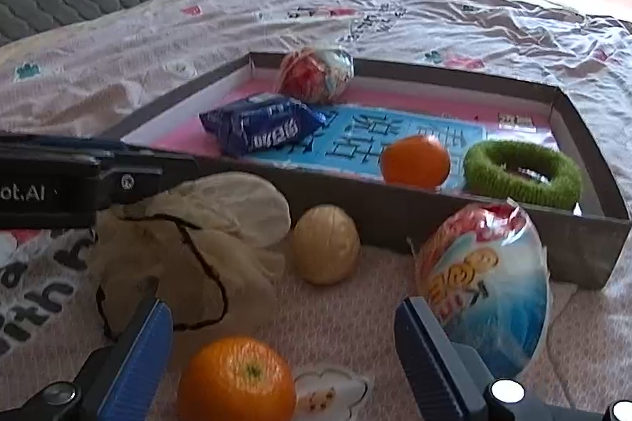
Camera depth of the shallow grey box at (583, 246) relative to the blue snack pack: closer.
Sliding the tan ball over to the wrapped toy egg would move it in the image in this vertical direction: up.
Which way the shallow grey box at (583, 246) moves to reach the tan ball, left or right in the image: left.
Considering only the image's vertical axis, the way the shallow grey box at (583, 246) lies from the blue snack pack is down.
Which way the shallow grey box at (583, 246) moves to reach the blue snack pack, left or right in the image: left.
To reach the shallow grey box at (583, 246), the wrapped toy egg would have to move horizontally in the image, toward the right.
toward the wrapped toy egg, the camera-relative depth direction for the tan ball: farther
